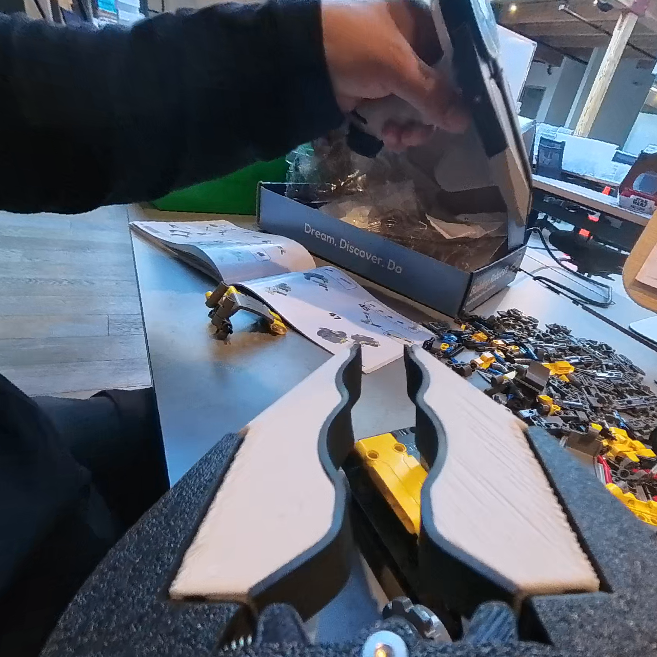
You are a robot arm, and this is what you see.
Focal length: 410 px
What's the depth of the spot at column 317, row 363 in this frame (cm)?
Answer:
Its depth is about 34.1 centimeters.
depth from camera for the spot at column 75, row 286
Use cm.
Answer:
Maybe 190.9 centimeters.
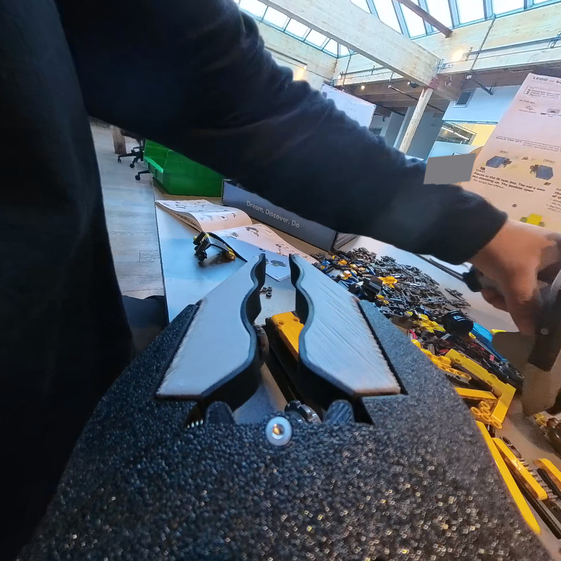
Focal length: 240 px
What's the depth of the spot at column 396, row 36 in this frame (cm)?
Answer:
Its depth is about 479.2 centimeters.
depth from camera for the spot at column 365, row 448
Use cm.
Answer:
Maybe 4.9 centimeters.
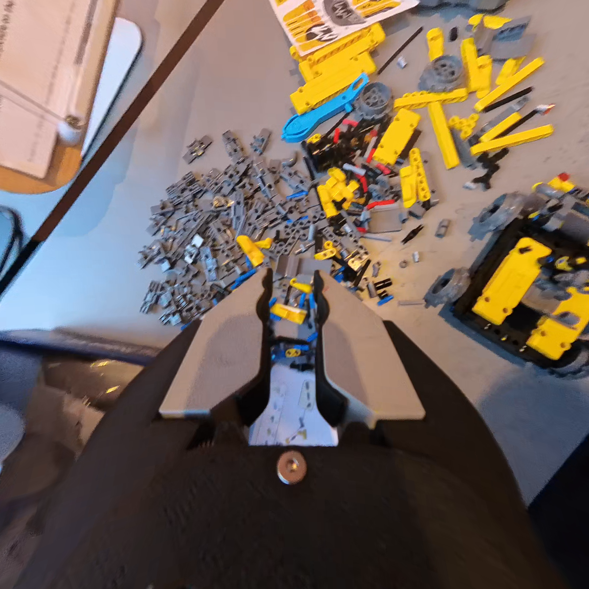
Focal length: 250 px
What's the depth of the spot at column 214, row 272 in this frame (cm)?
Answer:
Its depth is about 27.3 centimeters.
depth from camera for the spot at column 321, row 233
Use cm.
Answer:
Maybe 26.3 centimeters.
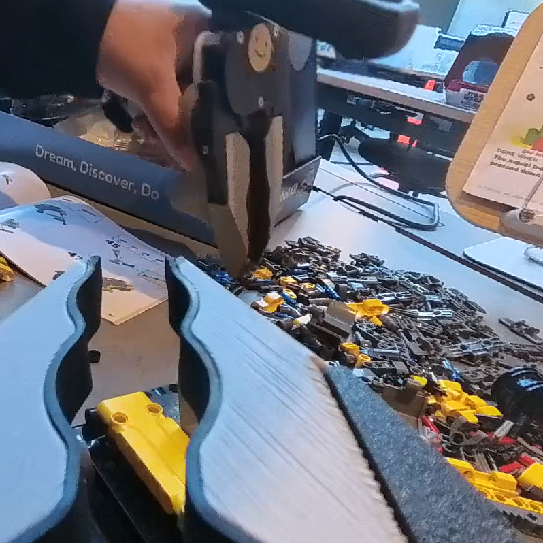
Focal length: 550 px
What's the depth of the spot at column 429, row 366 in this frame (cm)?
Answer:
Its depth is about 39.9 centimeters.
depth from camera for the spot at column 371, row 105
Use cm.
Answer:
Maybe 245.0 centimeters.
